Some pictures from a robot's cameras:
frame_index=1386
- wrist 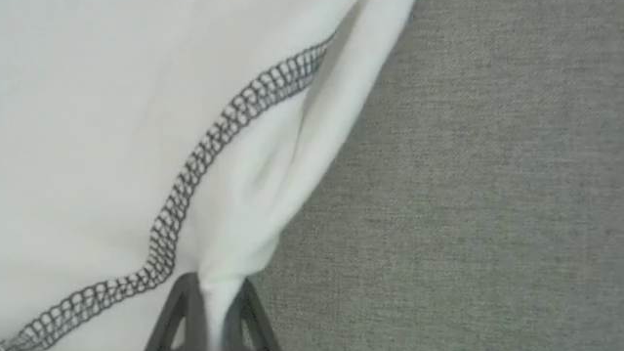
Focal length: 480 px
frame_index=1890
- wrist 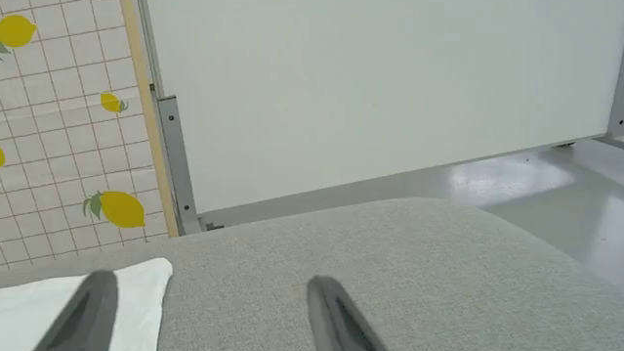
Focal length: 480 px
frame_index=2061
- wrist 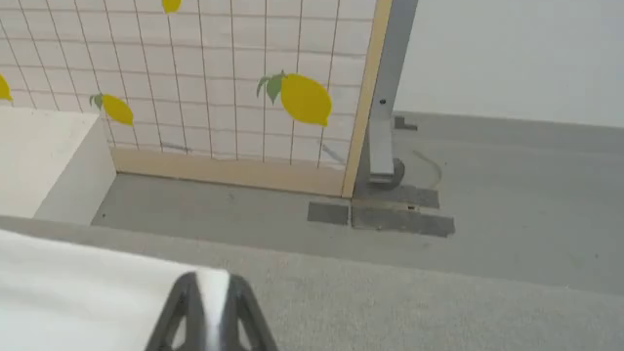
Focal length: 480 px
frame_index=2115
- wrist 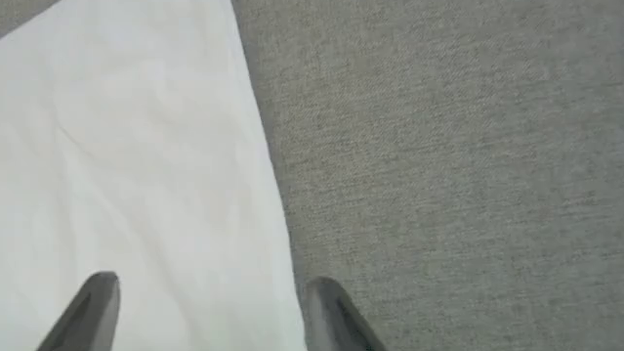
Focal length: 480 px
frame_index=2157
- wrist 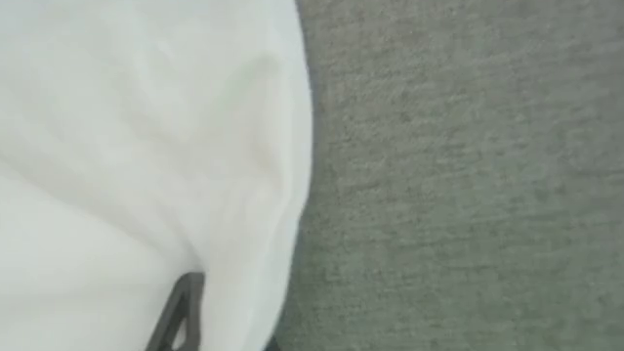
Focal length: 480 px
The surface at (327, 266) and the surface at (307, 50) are 0.05 m apart.
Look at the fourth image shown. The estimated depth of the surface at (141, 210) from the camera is 0.15 m.
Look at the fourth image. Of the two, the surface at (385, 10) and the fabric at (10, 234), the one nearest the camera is the fabric at (10, 234).
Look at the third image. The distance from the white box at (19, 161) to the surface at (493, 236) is 0.82 m.
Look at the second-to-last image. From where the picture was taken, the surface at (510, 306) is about 0.14 m away.
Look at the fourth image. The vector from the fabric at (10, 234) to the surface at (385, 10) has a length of 0.16 m.
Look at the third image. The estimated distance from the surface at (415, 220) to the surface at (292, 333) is 0.62 m.
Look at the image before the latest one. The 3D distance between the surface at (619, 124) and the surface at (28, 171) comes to 0.19 m.
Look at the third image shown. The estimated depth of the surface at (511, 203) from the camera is 0.95 m.
